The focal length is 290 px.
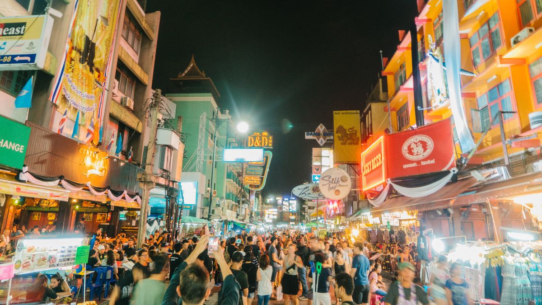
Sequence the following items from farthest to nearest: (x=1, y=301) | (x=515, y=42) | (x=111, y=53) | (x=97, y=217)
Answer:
(x=97, y=217) > (x=111, y=53) > (x=515, y=42) > (x=1, y=301)

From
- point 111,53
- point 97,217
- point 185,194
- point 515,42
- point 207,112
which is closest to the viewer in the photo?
point 515,42

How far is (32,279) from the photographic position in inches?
338

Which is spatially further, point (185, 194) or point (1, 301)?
point (185, 194)

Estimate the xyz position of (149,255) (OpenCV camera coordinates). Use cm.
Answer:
(-276, 234, 670)

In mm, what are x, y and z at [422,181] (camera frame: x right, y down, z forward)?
(5364, 1026, 10461)

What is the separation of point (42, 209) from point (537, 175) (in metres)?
21.4

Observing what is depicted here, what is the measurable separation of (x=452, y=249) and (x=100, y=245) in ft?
45.2

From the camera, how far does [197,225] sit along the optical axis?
3191cm

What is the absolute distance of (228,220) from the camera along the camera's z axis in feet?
118

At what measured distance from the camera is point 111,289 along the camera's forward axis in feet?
37.0

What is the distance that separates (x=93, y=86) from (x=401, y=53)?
19.8 meters

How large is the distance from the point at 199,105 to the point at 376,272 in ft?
114

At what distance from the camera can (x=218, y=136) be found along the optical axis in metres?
47.4

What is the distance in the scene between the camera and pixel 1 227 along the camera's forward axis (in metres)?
12.0

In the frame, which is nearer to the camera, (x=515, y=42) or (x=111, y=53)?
(x=515, y=42)

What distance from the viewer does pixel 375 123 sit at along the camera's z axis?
25156 millimetres

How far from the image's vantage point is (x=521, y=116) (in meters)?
10.3

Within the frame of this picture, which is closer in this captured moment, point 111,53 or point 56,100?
point 56,100

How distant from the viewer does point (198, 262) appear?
3.41 metres

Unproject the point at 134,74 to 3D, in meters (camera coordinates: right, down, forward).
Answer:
(-9.66, -5.52, 20.83)

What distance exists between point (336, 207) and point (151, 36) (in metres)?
34.9

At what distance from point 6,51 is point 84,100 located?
17.5 ft
